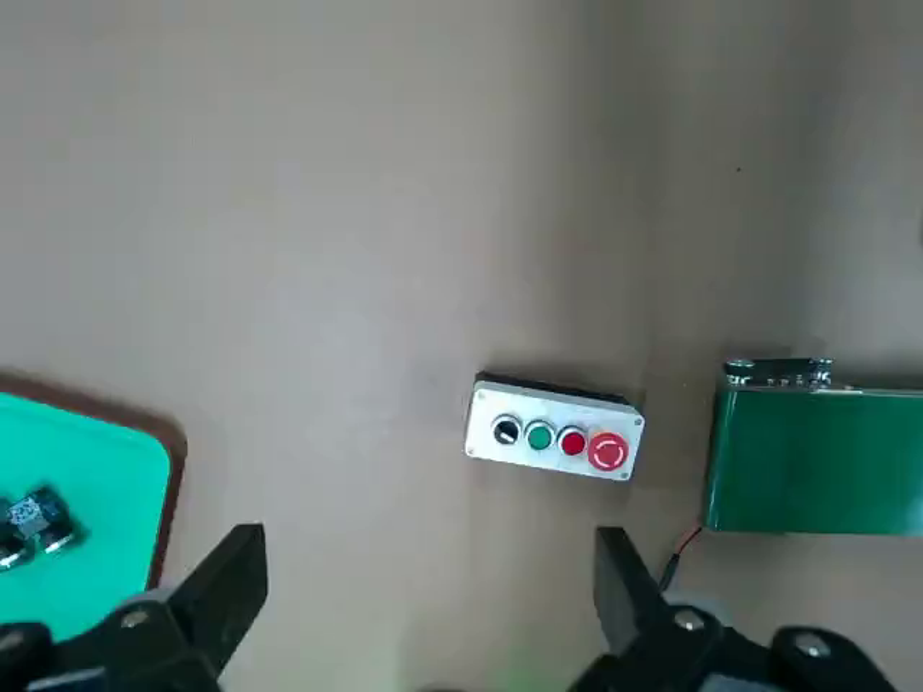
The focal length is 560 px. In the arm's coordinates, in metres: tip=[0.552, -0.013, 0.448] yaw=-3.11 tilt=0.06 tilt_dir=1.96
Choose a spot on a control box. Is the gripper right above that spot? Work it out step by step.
Control box: at (524, 421)
Spot straight below the gripper: (454, 324)
Error right in the image ≈ 0.068 m
Error up in the image ≈ -0.089 m
Image right, in the arm's axes = (cos(yaw), sin(yaw)) = (cos(-3.11), sin(-3.11)) = (-1.000, -0.032)
Image up, in the arm's axes = (-sin(yaw), cos(yaw)) = (0.032, -1.000)
Move = error right * image right + error up * image up = 0.068 * (-1.000, -0.032) + (-0.089) * (0.032, -1.000) = (-0.071, 0.087) m
Target = tip + move = (0.552, -0.013) + (-0.071, 0.087) = (0.481, 0.074) m
Length of the move = sqrt((-0.071)^2 + 0.087^2) = 0.112 m
Lined up (within 0.02 m)? 0.112 >= 0.02, so no
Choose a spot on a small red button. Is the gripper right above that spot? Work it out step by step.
Small red button: at (607, 447)
Spot straight below the gripper: (454, 324)
Error right in the image ≈ 0.150 m
Error up in the image ≈ -0.112 m
Image right, in the arm's axes = (cos(yaw), sin(yaw)) = (cos(-3.11), sin(-3.11)) = (-1.000, -0.032)
Image up, in the arm's axes = (-sin(yaw), cos(yaw)) = (0.032, -1.000)
Move = error right * image right + error up * image up = 0.150 * (-1.000, -0.032) + (-0.112) * (0.032, -1.000) = (-0.154, 0.107) m
Target = tip + move = (0.552, -0.013) + (-0.154, 0.107) = (0.398, 0.094) m
Length of the move = sqrt((-0.154)^2 + 0.107^2) = 0.188 m
Lined up (within 0.02 m)? 0.188 >= 0.02, so no
